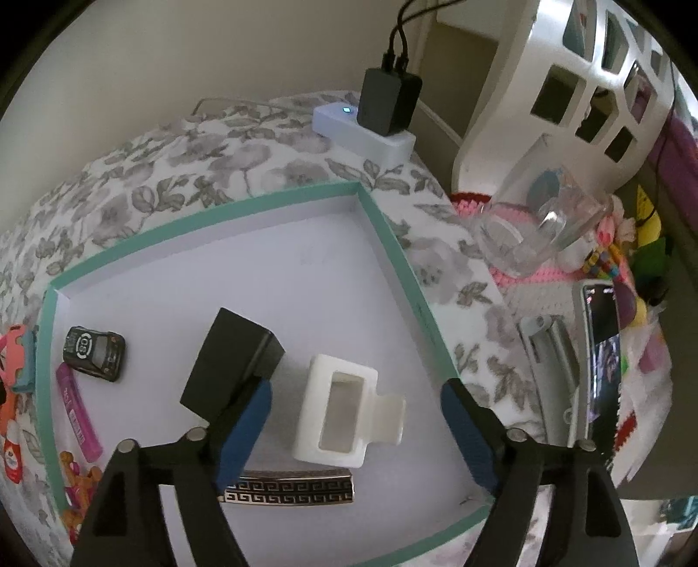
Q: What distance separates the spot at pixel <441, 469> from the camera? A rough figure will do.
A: Approx. 13 cm.
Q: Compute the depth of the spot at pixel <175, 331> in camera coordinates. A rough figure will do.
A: Approx. 15 cm.
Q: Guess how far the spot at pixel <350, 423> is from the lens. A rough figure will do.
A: Approx. 12 cm.
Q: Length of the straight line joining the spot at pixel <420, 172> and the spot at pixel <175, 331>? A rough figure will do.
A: Approx. 26 cm.
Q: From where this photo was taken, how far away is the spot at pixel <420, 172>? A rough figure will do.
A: Approx. 24 cm.
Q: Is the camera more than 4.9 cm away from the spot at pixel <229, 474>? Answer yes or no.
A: Yes.
